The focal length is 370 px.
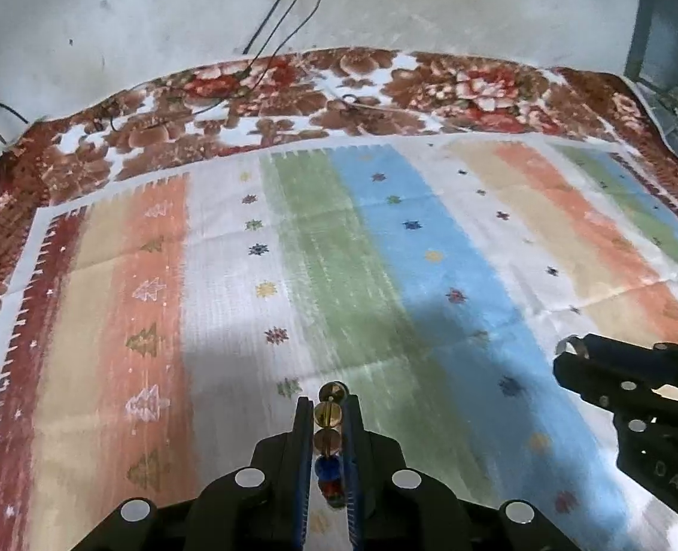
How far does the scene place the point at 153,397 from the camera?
0.946 feet

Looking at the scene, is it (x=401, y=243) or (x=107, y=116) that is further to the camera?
(x=107, y=116)

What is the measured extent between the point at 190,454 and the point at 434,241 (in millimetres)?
350

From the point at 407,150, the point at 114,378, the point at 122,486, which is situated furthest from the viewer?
the point at 407,150

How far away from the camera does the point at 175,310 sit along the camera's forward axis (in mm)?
358

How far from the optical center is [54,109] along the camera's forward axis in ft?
2.446

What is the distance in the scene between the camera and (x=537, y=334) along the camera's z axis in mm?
339

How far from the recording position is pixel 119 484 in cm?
22.6

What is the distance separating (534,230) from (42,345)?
0.652m

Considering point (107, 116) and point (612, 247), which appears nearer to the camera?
point (612, 247)

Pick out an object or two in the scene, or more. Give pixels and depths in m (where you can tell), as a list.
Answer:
- beaded bracelet (329, 439)
- striped cloth (379, 259): 0.413 m

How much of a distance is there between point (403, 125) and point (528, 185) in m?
0.276

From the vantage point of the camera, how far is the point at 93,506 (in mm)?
207

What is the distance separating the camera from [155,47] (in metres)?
0.742

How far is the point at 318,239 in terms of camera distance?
0.436m

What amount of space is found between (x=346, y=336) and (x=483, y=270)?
18.3 cm

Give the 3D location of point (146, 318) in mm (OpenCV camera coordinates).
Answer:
(-205, 41, 351)

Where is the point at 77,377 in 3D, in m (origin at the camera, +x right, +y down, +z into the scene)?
(-0.269, 0.097, 0.297)
